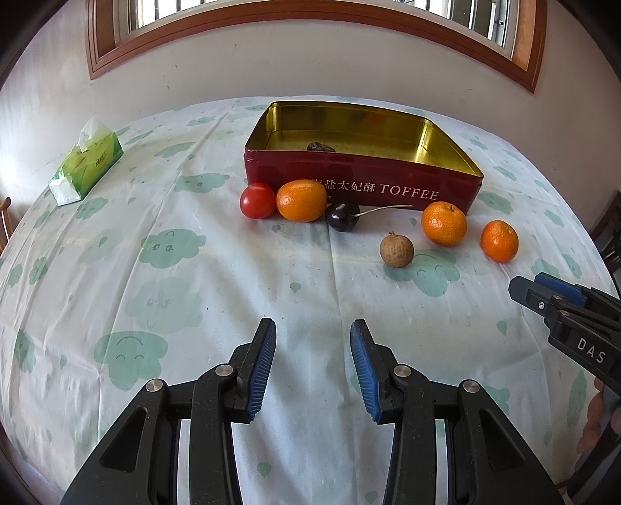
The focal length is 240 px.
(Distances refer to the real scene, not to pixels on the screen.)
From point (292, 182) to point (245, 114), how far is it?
315mm

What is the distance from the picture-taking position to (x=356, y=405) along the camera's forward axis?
11.3 cm

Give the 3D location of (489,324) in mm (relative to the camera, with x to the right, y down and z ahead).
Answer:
(137, 48, 144)

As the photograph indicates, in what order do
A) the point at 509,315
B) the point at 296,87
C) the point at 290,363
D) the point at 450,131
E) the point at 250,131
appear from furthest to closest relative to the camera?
the point at 296,87, the point at 450,131, the point at 250,131, the point at 509,315, the point at 290,363

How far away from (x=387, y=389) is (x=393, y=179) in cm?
17.3

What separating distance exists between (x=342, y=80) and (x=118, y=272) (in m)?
0.672

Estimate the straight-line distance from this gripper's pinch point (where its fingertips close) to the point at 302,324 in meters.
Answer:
0.014

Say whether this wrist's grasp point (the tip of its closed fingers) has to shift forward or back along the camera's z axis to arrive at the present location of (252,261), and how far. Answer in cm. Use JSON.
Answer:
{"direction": "forward", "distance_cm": 3.9}

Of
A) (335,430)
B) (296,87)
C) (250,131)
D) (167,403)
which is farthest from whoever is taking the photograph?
(296,87)

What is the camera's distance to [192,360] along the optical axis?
0.123 metres

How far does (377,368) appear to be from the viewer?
0.079m

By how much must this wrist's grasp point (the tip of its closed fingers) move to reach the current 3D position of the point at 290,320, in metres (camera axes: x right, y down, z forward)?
(-0.014, 0.001, 0.013)

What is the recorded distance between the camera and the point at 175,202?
0.211 m

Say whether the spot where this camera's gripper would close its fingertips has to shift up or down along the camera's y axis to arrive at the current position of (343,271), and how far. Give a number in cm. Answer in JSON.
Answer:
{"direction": "up", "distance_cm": 2.9}

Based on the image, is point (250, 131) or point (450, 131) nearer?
point (250, 131)

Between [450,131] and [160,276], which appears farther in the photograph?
[450,131]

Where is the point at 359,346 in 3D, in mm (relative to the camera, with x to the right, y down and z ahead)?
(20, 36, 98)

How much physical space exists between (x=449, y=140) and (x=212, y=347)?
0.333 meters

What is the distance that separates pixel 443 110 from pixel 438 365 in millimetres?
764

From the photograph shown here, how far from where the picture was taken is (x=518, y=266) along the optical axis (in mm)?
181

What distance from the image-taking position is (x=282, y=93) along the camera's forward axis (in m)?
0.545

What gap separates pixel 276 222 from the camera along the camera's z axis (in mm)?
197

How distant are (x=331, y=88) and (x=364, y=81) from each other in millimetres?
96

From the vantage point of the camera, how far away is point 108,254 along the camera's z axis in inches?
6.60

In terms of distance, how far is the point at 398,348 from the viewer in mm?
135

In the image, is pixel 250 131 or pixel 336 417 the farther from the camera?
pixel 250 131

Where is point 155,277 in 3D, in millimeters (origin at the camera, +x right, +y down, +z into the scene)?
(-123, 11, 157)
